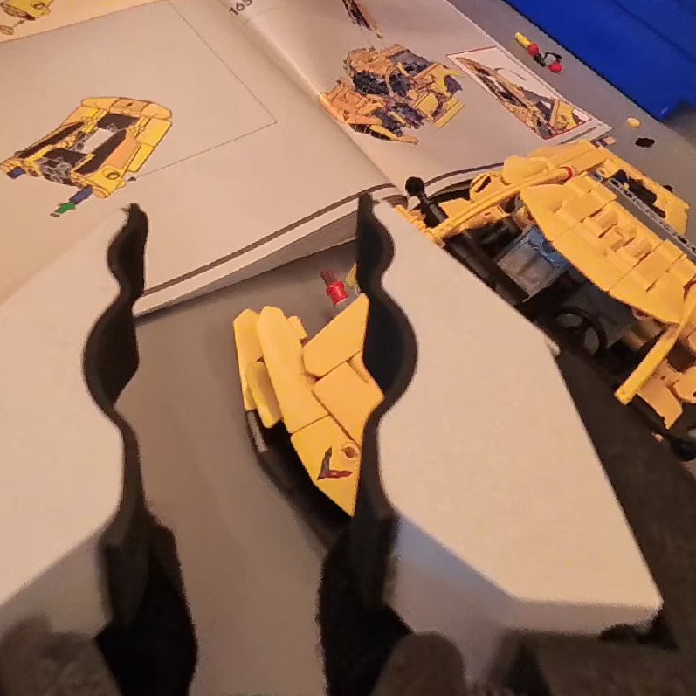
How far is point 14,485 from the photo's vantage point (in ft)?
0.238

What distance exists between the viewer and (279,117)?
294mm

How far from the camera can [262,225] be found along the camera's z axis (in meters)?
0.263

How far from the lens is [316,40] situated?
368mm

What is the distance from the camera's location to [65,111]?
0.259 meters

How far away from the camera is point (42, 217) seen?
228 millimetres

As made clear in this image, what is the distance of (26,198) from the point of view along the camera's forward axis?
0.229 m
